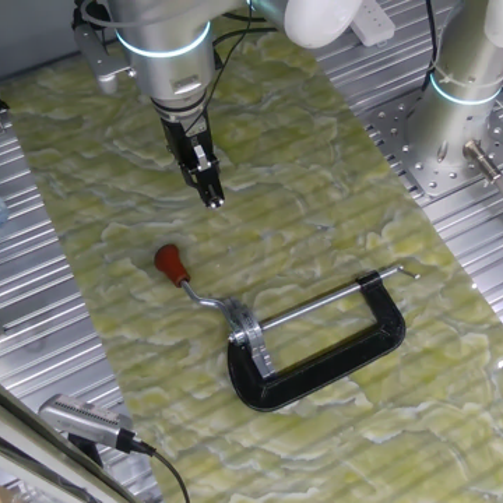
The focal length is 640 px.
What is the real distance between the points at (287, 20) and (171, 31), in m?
0.121
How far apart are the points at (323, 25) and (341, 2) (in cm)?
2.8
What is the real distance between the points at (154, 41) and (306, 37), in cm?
15.7
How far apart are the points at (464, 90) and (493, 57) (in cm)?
7.9
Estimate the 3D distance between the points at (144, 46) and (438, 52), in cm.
55.7
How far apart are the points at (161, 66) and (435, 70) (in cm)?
54.6
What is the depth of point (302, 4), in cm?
60.3
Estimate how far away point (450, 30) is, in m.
1.002
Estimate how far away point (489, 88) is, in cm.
105.3
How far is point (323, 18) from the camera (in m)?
0.621
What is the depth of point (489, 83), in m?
1.039
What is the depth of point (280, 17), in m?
0.628
